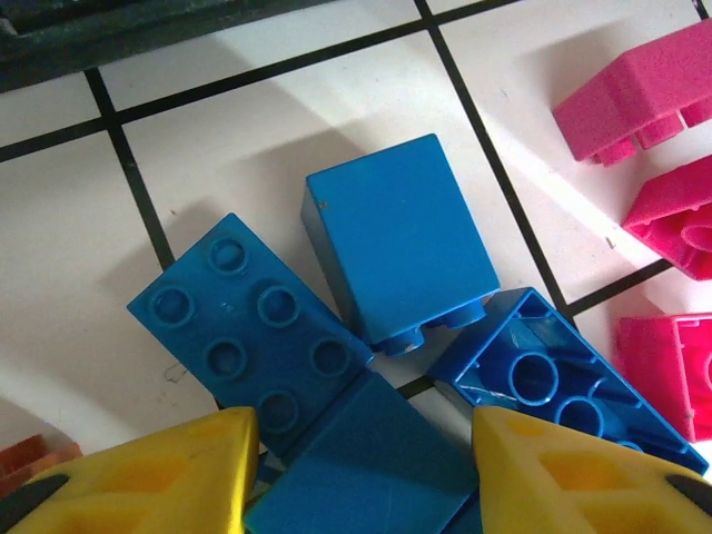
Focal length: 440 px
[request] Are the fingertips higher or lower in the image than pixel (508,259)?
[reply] lower
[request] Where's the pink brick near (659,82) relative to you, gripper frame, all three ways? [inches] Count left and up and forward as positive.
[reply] [-3.0, +2.6, +2.1]
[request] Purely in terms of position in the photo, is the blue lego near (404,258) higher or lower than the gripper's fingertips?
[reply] higher
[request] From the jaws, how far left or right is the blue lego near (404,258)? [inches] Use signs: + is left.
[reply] -0.4
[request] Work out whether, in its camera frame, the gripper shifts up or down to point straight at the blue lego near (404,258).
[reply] up
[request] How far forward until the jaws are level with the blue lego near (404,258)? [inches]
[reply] 0.7
